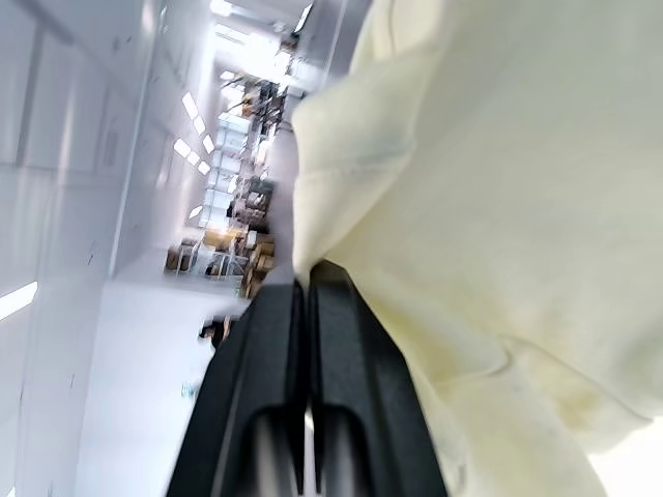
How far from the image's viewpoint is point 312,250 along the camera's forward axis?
0.243ft

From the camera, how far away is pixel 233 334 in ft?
0.205

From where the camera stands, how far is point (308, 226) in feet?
0.250

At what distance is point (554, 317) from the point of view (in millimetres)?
119

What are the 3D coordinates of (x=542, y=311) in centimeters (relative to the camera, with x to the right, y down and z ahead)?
(8.0, 1.8, 11.8)

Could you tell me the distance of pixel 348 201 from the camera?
75 mm

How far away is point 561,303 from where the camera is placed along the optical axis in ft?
0.388

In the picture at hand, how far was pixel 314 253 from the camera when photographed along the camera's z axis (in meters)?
0.074

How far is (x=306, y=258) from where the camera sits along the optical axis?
73mm

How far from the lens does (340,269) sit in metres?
0.072
